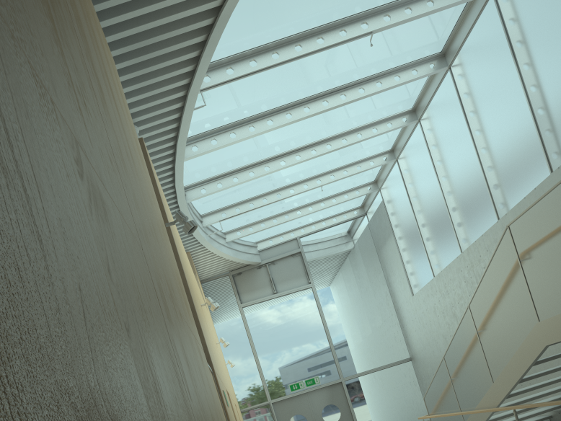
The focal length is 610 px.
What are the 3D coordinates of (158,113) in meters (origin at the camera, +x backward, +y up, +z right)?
(-7.87, 1.05, -1.40)

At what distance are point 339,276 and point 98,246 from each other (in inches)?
612

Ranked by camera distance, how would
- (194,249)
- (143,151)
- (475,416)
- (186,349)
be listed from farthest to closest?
1. (194,249)
2. (475,416)
3. (143,151)
4. (186,349)

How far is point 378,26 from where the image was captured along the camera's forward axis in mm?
8752

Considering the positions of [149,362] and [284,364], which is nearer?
[149,362]

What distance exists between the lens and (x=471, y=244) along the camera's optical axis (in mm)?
10924

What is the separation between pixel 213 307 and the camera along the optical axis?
7618mm

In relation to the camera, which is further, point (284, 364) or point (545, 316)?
point (284, 364)

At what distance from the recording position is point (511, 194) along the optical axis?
366 inches

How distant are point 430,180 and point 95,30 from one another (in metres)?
9.52

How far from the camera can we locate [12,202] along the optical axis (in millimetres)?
633

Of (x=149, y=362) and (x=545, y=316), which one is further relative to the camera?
(x=545, y=316)

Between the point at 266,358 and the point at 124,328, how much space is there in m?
15.0

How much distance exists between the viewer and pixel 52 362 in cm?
55

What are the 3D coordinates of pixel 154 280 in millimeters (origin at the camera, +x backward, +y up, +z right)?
(-1988, -215, -400)

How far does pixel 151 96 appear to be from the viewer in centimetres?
760

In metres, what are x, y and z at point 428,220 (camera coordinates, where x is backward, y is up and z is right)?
(-12.69, -0.19, 2.96)

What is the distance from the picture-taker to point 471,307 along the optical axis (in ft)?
24.5

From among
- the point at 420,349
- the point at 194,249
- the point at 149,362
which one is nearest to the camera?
the point at 149,362

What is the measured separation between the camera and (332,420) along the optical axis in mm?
15133

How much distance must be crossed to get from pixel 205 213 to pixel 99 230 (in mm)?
12002

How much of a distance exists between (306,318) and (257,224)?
2.84 metres

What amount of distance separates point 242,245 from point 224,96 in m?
7.05
